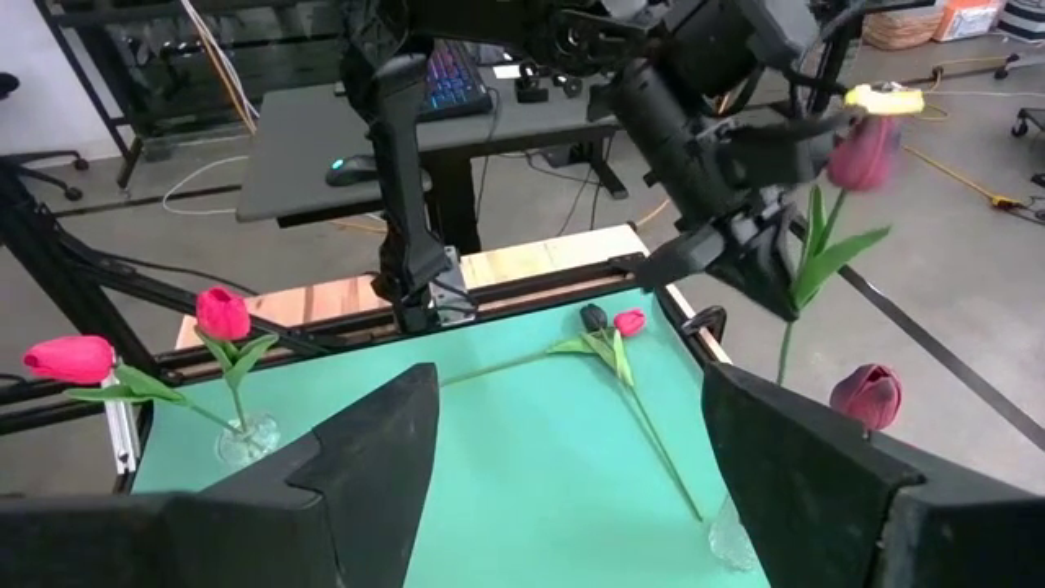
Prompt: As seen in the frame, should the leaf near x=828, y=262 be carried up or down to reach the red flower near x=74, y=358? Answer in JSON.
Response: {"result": "down"}

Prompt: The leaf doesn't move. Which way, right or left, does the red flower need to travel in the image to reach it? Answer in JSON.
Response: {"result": "right"}

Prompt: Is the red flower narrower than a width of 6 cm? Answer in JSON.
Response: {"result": true}

